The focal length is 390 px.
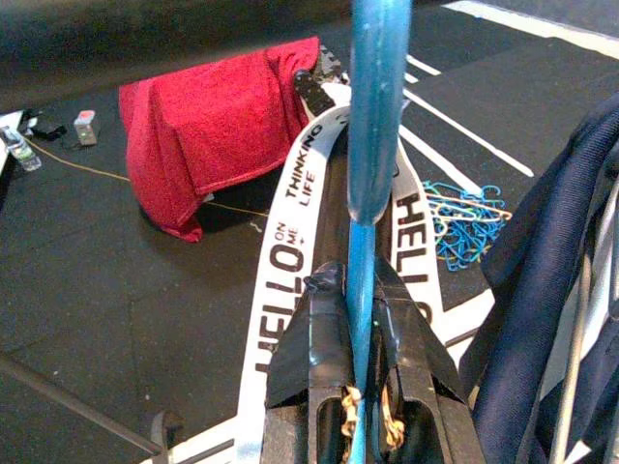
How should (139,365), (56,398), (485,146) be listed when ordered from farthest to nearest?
(485,146)
(139,365)
(56,398)

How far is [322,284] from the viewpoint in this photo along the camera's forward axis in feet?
0.264

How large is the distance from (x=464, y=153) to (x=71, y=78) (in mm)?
1330

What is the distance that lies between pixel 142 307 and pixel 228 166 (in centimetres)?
44.7

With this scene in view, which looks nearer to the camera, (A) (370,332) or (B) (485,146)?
(A) (370,332)

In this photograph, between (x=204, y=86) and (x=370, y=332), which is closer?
(x=370, y=332)

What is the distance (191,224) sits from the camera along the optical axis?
3.926ft

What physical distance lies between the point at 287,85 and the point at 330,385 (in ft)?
3.366

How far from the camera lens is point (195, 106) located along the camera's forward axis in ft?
3.289

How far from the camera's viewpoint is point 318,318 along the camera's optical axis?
72mm

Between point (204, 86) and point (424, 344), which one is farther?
point (204, 86)

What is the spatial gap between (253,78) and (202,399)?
0.804 metres

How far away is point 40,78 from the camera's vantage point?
0.094 m

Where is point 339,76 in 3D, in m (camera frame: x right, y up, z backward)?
(0.083, 0.421, -1.099)

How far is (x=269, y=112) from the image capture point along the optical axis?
1.039 metres

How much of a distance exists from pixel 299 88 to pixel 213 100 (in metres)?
0.229

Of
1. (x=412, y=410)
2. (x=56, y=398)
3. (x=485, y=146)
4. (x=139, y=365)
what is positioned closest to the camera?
(x=412, y=410)

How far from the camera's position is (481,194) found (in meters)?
1.148

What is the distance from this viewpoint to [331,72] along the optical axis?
1.070 m

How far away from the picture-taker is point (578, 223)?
245mm

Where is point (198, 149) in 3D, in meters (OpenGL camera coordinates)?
(-0.293, 0.199, -1.016)

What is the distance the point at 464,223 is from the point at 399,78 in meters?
1.097

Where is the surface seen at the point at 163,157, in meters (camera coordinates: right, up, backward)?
(-0.400, 0.186, -1.056)
